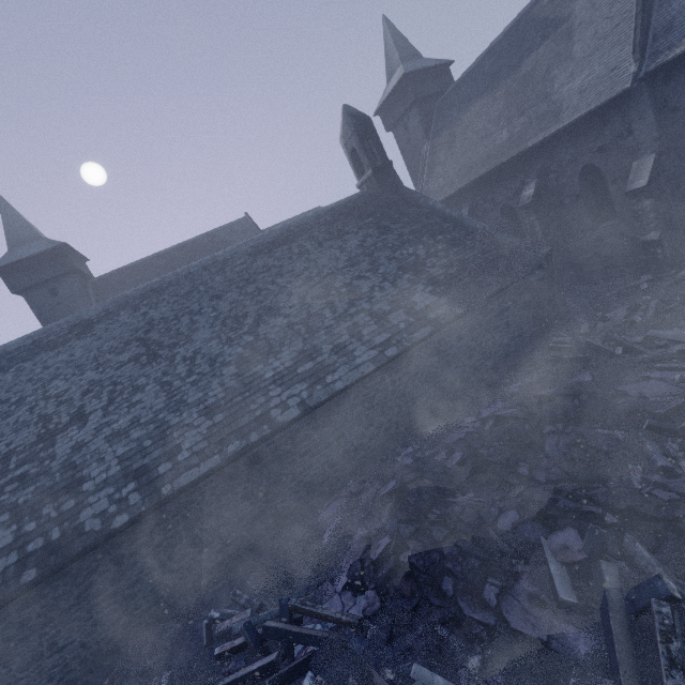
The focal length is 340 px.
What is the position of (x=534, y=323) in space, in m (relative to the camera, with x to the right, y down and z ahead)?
(7.45, -0.73, 13.27)

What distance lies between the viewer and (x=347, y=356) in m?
11.0

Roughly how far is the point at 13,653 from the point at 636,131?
77.5 ft

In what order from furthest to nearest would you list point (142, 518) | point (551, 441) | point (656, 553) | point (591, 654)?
point (142, 518) → point (551, 441) → point (656, 553) → point (591, 654)

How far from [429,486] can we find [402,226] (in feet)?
37.1

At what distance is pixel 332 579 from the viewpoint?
7.57 metres

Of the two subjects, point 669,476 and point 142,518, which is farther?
point 142,518

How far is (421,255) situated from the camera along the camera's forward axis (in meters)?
14.0

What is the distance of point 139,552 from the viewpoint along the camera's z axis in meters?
8.62

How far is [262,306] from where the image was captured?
1277cm

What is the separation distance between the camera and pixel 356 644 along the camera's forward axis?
592 centimetres

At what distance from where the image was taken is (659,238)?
1208 cm

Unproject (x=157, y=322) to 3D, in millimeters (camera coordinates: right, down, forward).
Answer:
(-6940, -744, 12875)

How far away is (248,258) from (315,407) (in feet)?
26.6

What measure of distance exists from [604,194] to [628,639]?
16013mm

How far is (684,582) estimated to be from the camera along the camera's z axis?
457 centimetres

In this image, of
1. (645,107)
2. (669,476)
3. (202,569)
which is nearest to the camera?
(669,476)

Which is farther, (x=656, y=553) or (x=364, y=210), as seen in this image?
(x=364, y=210)

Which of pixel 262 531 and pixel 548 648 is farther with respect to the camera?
pixel 262 531

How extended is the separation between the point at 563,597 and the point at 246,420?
25.8ft

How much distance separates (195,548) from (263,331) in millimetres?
6639

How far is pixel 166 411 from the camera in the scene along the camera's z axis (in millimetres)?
10250

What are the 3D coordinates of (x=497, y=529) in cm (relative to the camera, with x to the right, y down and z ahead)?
(288, 348, 639)
